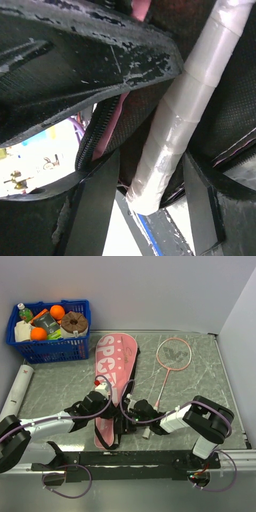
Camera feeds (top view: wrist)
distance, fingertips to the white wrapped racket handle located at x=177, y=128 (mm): 42
